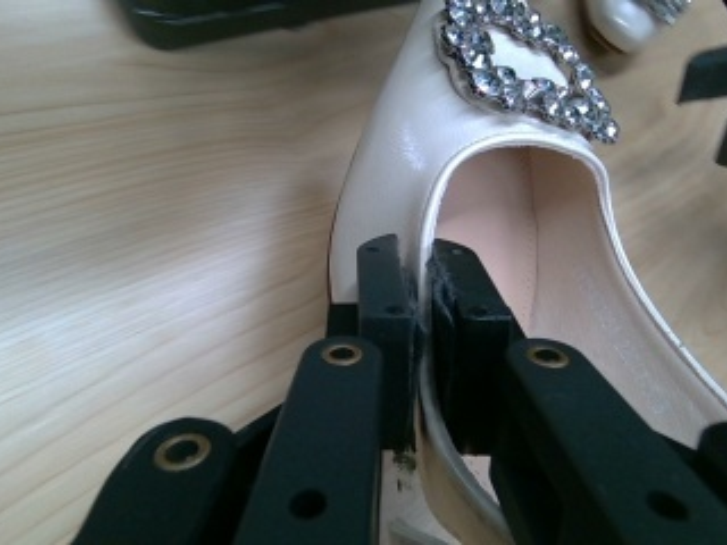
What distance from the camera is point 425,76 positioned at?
0.417 ft

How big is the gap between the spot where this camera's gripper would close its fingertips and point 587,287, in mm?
72

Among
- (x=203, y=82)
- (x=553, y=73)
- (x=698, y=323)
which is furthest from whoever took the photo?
(x=698, y=323)

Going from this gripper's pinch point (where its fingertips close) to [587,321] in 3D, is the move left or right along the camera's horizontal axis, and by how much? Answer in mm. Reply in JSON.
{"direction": "right", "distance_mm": 58}

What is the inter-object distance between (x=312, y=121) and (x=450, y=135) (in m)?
0.10

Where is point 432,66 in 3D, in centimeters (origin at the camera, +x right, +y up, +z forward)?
(1.8, 5.4, 12.8)

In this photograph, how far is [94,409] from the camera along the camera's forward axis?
0.14 metres

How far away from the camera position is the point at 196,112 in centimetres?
18.2

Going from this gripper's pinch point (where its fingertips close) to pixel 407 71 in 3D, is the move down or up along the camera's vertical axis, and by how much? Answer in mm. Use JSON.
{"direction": "up", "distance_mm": 56}

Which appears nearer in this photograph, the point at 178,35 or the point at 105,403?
the point at 105,403

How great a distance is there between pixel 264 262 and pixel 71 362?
6.6 centimetres

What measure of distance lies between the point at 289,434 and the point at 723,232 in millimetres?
353

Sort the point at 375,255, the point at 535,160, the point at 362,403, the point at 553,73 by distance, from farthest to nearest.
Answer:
the point at 535,160
the point at 553,73
the point at 375,255
the point at 362,403

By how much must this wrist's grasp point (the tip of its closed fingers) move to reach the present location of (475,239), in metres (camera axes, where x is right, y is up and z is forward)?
(0.026, 0.013, 0.047)

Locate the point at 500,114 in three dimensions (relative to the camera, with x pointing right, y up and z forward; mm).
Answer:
(34, 39, 122)

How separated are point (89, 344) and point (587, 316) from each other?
148 millimetres

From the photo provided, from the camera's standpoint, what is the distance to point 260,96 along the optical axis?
19.6 centimetres

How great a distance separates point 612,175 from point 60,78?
27.1 centimetres

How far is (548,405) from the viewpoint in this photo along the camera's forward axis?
0.206ft

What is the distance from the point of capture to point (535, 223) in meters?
0.17

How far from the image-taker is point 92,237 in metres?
0.15

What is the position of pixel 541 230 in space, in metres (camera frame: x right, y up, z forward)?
(0.060, 0.014, 0.166)

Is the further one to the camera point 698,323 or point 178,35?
point 698,323

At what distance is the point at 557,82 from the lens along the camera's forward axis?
0.441 ft

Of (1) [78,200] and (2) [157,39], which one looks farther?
(2) [157,39]

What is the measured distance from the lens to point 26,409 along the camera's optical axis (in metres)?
0.13
